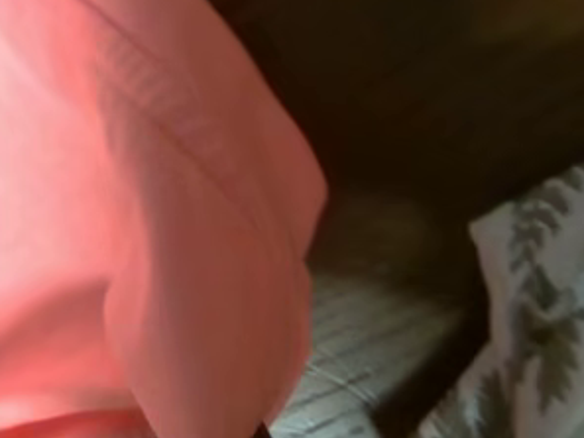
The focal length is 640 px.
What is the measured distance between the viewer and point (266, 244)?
131mm

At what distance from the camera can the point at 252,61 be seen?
0.131 m

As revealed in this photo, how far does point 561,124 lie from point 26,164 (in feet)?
0.359

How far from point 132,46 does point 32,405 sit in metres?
0.086

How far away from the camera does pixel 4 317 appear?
14.2 centimetres

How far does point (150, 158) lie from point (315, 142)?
34 millimetres

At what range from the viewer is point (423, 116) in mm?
129

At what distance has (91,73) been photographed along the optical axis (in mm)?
129

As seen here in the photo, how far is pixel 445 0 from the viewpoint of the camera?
4.95 inches

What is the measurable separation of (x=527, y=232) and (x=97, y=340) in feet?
0.302

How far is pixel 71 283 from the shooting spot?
0.139 metres

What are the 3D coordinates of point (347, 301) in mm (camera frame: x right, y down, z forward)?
(11, 17, 136)

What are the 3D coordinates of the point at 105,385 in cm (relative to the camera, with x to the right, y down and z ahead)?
(-4.3, 3.8, 14.2)

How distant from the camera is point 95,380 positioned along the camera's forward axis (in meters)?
0.142

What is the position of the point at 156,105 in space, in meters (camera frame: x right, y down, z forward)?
(-0.028, -0.023, 0.128)

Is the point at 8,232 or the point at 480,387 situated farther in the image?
the point at 8,232

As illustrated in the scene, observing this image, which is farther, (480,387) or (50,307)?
(50,307)

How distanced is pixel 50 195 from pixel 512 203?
94 mm

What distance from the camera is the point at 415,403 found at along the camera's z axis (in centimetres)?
13.7

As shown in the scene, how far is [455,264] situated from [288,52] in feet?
0.178
